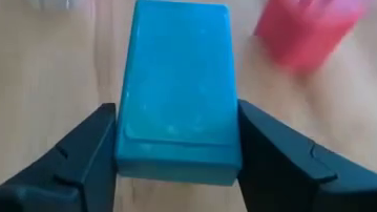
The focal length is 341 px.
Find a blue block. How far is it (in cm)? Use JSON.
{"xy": [178, 87], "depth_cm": 9.7}
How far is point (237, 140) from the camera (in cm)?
9.0
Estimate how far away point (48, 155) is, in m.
0.070
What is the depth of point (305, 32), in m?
0.150
